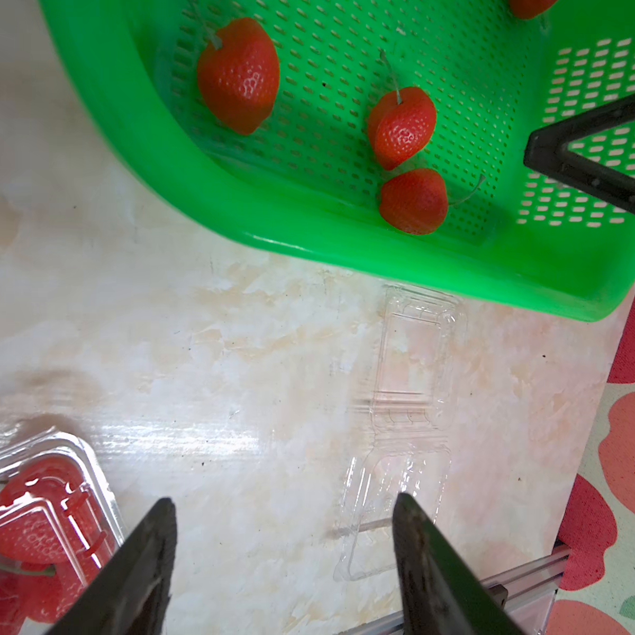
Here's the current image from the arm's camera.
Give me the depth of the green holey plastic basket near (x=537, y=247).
About 28.7 cm.

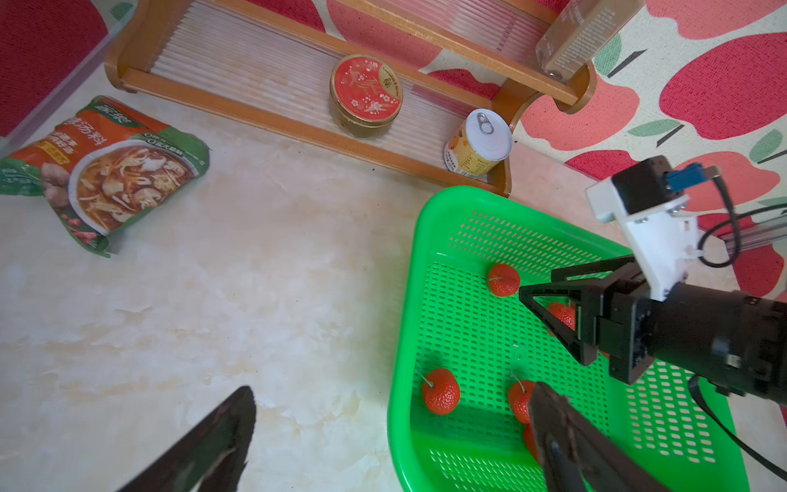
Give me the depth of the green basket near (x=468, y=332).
About 33.2 cm.

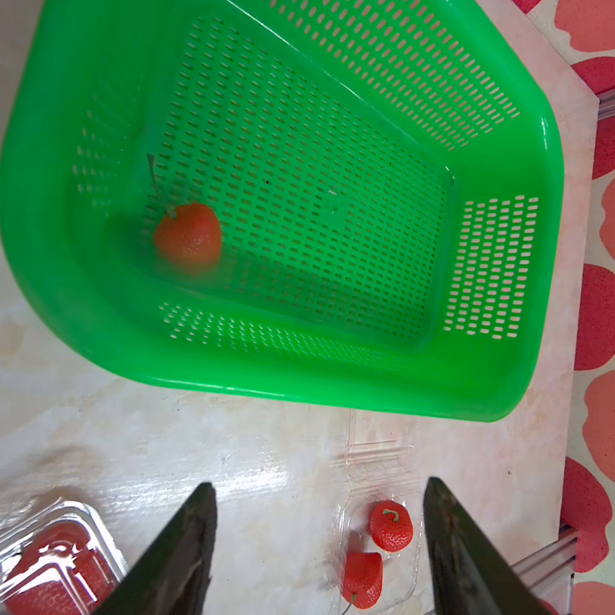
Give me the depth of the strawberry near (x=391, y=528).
About 31.3 cm.

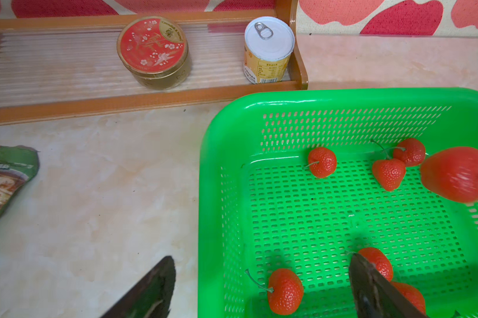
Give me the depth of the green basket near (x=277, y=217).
About 25.4 cm.

